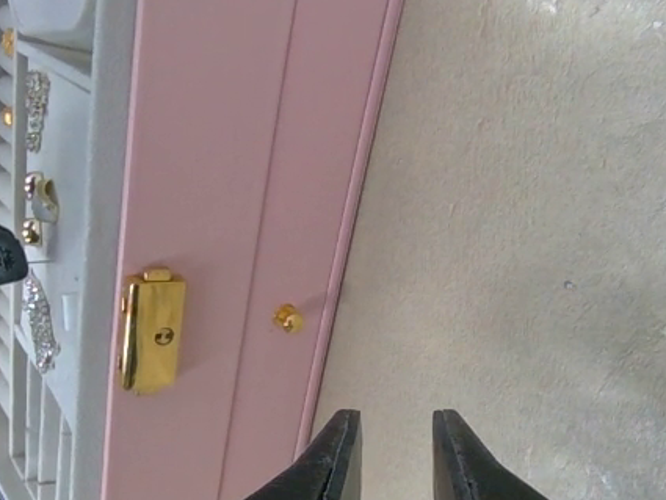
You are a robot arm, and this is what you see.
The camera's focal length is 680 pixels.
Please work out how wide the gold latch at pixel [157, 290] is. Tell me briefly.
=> The real width of the gold latch at pixel [157, 290] is roughly 0.015m.
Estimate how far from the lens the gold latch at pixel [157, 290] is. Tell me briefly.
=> Looking through the camera, the gold latch at pixel [157, 290] is about 0.184m away.
